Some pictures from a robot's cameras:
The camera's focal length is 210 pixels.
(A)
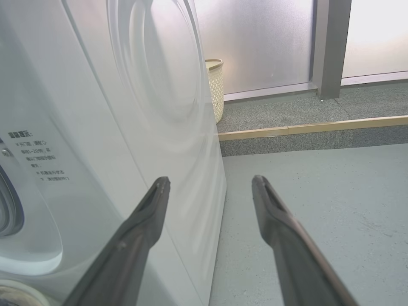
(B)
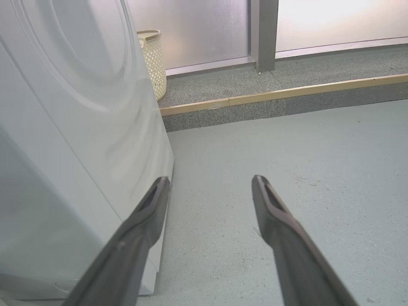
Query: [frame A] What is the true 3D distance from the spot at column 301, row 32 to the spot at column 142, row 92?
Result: 38.8 in
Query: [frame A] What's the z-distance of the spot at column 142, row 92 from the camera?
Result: 10.3 in
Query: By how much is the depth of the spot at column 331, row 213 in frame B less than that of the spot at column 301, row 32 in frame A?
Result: 14.6 in
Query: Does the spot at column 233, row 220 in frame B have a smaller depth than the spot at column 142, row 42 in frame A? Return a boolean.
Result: false
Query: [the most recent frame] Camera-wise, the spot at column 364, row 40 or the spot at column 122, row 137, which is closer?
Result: the spot at column 122, row 137
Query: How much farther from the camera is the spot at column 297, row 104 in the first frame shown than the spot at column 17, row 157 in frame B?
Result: 32.3 in
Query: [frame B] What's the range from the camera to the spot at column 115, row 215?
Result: 13.8 in
